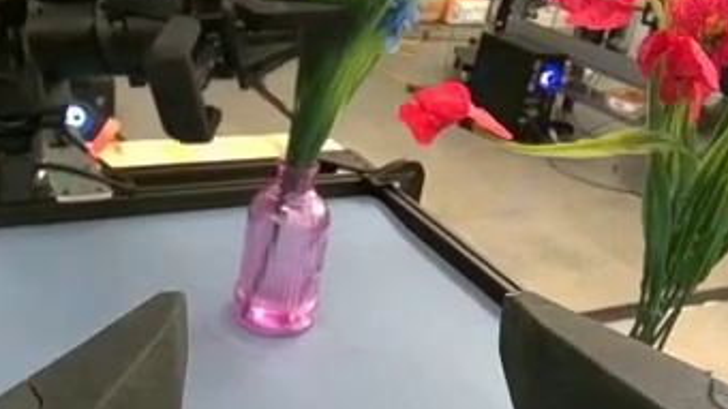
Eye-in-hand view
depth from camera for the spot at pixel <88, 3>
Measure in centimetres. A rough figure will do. 42 centimetres.
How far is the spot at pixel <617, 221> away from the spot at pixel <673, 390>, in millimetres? 3315 millimetres.
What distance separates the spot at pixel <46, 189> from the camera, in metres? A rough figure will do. 0.61 metres.
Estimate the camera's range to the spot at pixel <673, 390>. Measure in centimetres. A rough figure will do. 8 centimetres.
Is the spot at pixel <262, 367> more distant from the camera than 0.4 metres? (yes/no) Yes.
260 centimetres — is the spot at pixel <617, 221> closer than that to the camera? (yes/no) No.
